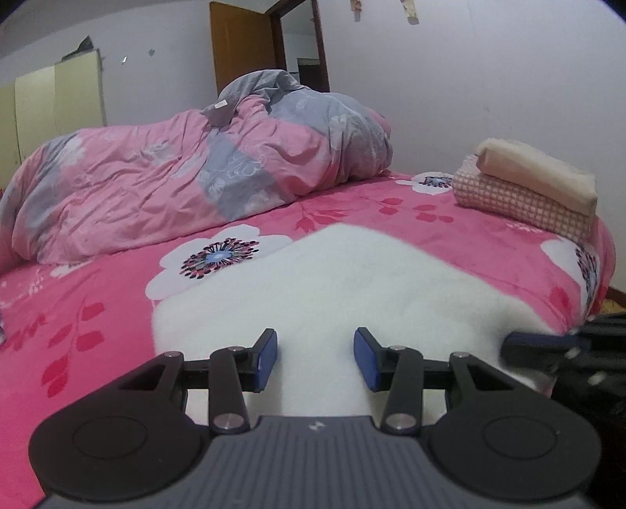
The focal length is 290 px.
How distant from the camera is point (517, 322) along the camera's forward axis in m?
0.155

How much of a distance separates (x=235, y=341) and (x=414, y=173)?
173.9 centimetres

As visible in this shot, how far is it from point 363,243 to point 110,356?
29.4 cm

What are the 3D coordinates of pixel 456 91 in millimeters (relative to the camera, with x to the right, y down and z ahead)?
(740, -932, 1196)

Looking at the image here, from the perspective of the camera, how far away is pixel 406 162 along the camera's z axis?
5.491 feet

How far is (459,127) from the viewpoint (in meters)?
1.281

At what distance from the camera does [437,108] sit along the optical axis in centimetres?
133.8

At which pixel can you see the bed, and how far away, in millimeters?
(98,313), 342 millimeters

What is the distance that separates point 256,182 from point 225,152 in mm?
153

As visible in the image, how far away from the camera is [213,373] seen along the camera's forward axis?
83 mm

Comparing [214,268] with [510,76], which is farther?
[510,76]

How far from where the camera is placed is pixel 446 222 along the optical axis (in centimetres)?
46.9

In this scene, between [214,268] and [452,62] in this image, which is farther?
[452,62]

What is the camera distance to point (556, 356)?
0.436 feet

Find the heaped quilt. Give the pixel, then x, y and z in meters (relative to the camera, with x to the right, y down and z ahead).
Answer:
(188, 172), at (-0.321, -0.241, 0.660)

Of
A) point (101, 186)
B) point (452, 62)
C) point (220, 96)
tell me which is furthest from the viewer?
point (452, 62)

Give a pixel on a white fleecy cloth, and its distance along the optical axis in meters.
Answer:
[352, 282], 0.200 meters

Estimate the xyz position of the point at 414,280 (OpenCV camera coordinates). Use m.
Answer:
(0.067, 0.009, 0.191)

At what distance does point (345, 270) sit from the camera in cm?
21.6

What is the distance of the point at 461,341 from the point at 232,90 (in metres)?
0.935
